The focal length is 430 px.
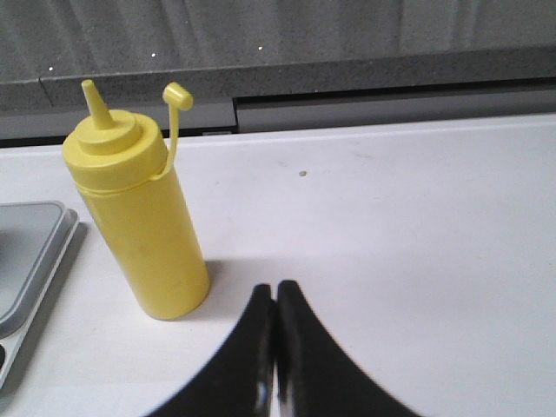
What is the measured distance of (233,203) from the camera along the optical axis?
464 mm

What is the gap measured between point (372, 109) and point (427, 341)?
0.32 m

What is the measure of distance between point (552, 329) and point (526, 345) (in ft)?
0.09

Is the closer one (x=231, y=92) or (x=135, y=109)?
(x=231, y=92)

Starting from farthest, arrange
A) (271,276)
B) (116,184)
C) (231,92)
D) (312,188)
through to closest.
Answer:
(231,92)
(312,188)
(271,276)
(116,184)

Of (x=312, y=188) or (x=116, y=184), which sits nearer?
(x=116, y=184)

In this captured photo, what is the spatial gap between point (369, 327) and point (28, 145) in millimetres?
522

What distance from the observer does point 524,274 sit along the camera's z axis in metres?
0.36

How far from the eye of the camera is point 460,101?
0.54 meters

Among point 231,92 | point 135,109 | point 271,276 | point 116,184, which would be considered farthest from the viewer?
point 135,109

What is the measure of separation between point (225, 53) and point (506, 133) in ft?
1.16

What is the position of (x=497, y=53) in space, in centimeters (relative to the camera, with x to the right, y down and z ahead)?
(24.6, -16.1, 47.8)

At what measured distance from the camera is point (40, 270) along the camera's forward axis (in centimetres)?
37.2

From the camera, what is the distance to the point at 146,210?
0.905 ft

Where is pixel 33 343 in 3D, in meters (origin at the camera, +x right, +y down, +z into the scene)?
(-0.198, 0.119, 0.354)

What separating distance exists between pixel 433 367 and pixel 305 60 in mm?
346

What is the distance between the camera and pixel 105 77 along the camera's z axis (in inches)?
20.15

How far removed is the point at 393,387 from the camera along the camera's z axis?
303mm

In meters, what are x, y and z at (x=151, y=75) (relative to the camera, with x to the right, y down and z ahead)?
(-0.146, -0.146, 0.508)

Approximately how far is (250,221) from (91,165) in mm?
212

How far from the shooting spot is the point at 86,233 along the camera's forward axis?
1.472ft

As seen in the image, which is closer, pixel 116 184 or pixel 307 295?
pixel 116 184

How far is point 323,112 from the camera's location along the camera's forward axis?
55.6 centimetres
